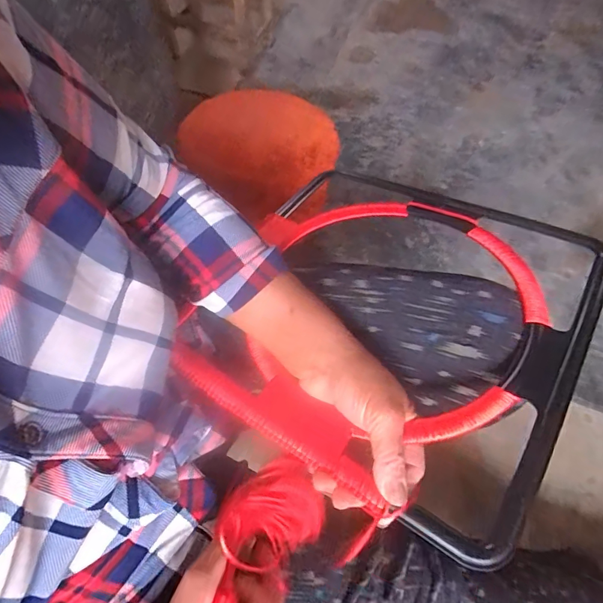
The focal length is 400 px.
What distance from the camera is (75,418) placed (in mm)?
241

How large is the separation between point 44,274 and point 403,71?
134.9 cm

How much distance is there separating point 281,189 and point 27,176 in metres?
0.552

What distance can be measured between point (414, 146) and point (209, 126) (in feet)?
2.039

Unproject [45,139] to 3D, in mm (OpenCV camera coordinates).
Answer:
(-127, -81, 193)

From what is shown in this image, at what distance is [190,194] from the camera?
0.343 metres

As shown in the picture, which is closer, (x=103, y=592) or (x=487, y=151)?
(x=103, y=592)

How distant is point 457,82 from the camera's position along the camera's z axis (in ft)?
4.042

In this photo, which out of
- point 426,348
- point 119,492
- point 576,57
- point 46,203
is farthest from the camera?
point 576,57

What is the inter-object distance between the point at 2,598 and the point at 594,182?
135.1 cm

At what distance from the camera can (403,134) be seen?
1.140m

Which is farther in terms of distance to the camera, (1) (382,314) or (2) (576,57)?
(2) (576,57)

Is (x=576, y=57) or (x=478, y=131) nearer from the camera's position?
(x=478, y=131)

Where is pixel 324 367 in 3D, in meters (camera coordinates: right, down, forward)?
(0.017, 0.052, 0.323)

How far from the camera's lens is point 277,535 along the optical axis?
1.149 feet

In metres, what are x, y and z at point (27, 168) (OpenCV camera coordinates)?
(-0.134, -0.065, 0.189)

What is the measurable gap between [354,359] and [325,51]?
1401 millimetres

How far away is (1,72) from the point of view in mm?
172

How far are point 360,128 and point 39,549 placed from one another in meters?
1.188

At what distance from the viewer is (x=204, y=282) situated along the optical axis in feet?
1.145

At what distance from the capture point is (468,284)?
1.258 ft

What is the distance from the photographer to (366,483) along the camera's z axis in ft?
1.007

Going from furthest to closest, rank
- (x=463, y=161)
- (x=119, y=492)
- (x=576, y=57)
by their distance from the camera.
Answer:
1. (x=576, y=57)
2. (x=463, y=161)
3. (x=119, y=492)
